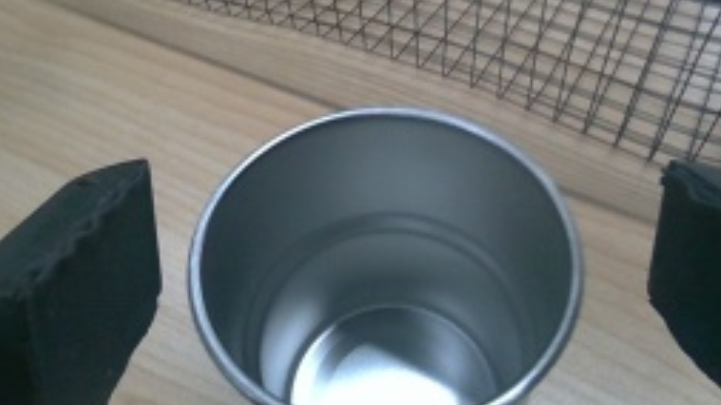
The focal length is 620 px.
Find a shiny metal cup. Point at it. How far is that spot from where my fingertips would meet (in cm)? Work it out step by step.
Where the fingertips would meet: at (398, 192), depth ~ 11.2 cm
Shiny metal cup: at (386, 278), depth ~ 18.6 cm
Forward = object depth - fingertip depth = 18.6 - 11.2 = 7.4 cm
Right of the fingertips ~ 0.2 cm
Down from the fingertips ~ 3.0 cm
Total distance = sqrt(forward**2 + right**2 + down**2) = sqrt(7.4**2 + 0.2**2 + 3.0**2) = 8.0 cm
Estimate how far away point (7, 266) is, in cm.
6.5
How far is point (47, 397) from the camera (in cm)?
6.4
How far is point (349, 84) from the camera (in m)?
0.286
